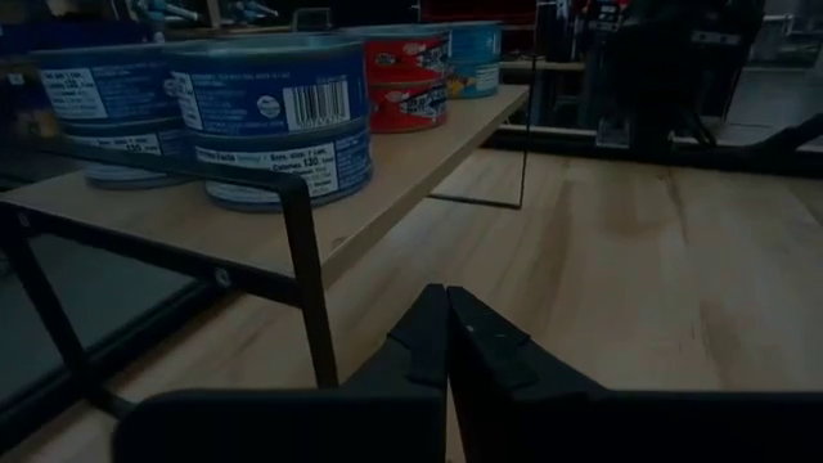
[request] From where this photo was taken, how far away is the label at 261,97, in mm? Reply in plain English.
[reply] The label at 261,97 has a depth from the camera of 157 mm.
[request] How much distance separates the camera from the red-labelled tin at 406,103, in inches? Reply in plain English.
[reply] From the viewpoint of this photo, the red-labelled tin at 406,103 is 11.0 in away.
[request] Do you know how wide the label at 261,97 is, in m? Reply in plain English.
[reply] The span of the label at 261,97 from edge to edge is 0.027 m.
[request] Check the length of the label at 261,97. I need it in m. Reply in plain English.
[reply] The real-world length of the label at 261,97 comes to approximately 0.075 m.
